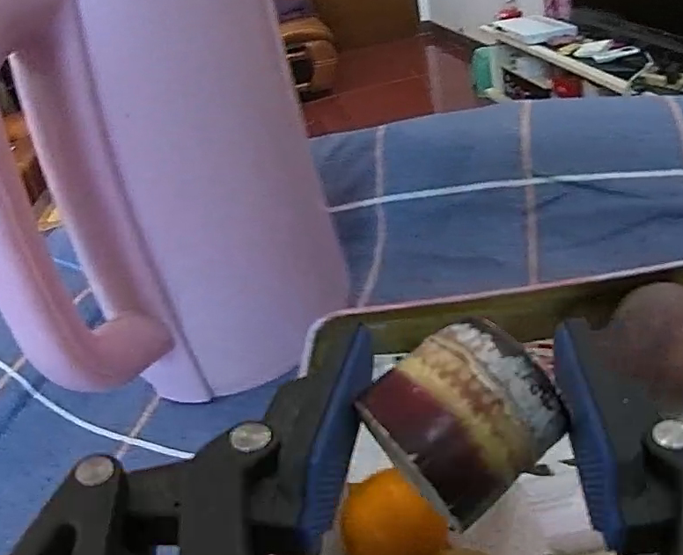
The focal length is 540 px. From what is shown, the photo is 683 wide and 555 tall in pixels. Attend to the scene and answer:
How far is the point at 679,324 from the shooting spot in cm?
15.5

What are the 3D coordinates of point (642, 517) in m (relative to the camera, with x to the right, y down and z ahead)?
(0.040, 0.036, 0.063)

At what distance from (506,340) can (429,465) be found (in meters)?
0.027

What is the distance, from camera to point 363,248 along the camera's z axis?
31.7 cm

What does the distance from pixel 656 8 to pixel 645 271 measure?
1606mm

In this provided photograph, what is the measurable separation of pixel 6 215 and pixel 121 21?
0.248 feet

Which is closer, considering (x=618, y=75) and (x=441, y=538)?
(x=441, y=538)

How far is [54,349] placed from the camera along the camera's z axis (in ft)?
0.544

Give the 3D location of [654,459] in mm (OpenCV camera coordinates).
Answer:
(46, 30, 69)

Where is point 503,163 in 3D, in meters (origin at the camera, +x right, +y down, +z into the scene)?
(0.089, -0.063, 0.281)

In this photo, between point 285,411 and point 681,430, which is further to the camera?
point 285,411

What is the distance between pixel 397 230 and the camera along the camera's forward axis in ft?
1.017

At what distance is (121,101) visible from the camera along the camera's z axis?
176mm

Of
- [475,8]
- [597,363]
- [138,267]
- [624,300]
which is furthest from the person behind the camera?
[475,8]

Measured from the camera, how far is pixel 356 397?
99mm

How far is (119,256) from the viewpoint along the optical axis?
207 millimetres

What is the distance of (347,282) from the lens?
0.299 metres

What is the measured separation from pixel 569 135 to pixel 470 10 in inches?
129.09

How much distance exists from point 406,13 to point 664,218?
4.177 m

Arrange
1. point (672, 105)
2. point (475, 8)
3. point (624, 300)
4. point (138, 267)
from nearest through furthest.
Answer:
point (624, 300) < point (138, 267) < point (672, 105) < point (475, 8)

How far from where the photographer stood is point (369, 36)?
3923 mm

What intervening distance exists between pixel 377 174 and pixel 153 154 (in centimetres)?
16.1

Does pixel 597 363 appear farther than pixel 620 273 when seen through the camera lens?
No
